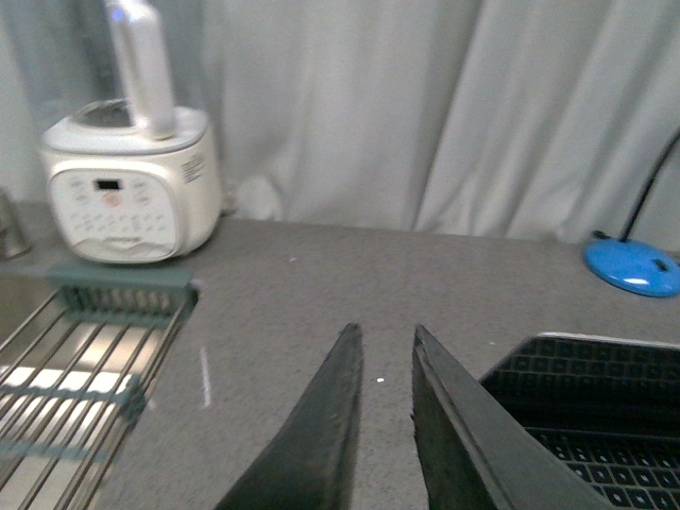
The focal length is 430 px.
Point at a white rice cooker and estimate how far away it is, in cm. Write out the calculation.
Position in the image: (131, 162)
Opposite edges: (40, 148), (207, 117)
Apparent size = √((207 - 40)² + (148 - 117)²) = 170 px
Physical size ≈ 20.8 cm
Distance = focal length · physical size / apparent size = 430 · 20.8 / 170 = 52.6 cm
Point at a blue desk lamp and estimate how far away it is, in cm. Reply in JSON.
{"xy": [629, 265], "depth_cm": 62.5}
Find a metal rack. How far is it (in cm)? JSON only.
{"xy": [81, 361], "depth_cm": 54.7}
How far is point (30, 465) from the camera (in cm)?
43.2
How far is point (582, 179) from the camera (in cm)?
64.4
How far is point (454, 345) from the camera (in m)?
0.498
